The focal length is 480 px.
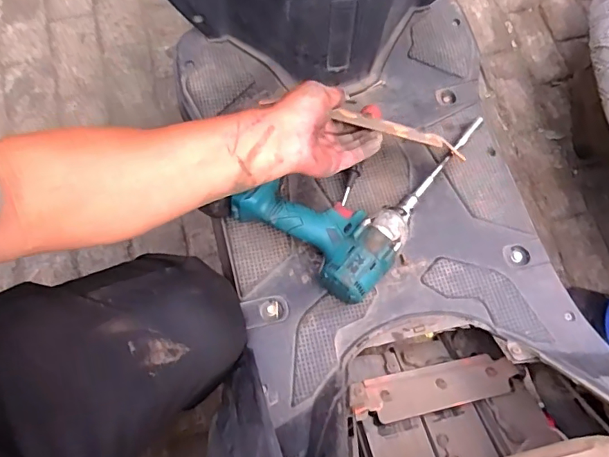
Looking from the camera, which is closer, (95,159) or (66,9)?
(95,159)

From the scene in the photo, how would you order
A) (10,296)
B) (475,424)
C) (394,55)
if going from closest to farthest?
(10,296) → (475,424) → (394,55)

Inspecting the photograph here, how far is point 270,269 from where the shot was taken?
1.903 feet

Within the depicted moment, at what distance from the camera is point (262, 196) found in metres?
0.560

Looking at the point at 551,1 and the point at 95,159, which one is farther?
the point at 551,1

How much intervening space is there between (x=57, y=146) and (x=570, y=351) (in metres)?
0.575

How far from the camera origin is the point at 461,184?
0.639 m

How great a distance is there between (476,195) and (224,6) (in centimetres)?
40.0

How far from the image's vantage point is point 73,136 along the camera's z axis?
1.367ft

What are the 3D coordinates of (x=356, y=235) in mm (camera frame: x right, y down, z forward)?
(59, 8, 543)

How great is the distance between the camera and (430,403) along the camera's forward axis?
0.545 metres

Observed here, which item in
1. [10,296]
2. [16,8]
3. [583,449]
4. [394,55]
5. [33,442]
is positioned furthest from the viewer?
[16,8]

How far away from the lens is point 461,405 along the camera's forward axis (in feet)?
1.831

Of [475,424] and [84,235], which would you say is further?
[475,424]

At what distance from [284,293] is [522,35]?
0.951 m

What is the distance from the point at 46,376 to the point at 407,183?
467mm

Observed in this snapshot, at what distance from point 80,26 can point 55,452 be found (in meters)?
0.946

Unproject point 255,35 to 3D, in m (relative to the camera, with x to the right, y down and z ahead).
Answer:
(-0.066, -0.259, 0.645)

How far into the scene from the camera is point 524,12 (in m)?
1.162

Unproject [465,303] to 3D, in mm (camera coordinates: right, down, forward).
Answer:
(194, 90, 578)

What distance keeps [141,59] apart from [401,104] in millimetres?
644

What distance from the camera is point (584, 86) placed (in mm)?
1019

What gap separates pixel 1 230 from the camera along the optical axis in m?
0.376
